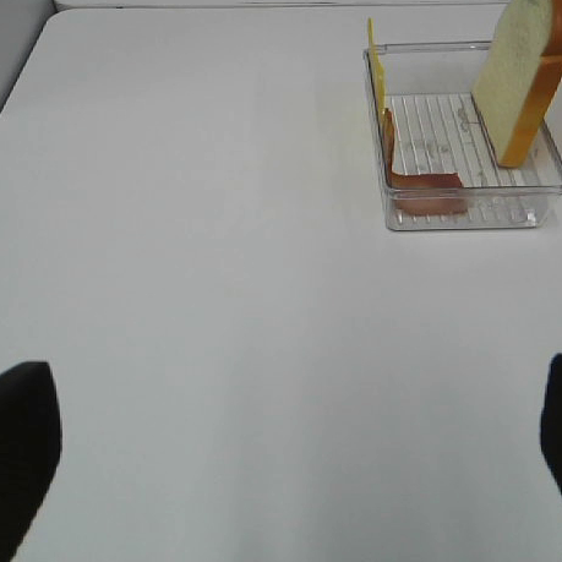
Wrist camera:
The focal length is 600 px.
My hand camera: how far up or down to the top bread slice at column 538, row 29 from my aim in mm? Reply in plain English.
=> It's 59 mm up.
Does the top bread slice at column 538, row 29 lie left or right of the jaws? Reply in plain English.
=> right
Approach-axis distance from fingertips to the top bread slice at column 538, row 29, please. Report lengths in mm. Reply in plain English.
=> 370 mm ahead.
